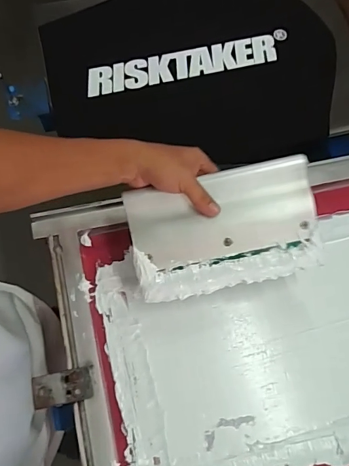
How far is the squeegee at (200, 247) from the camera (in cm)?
51.0
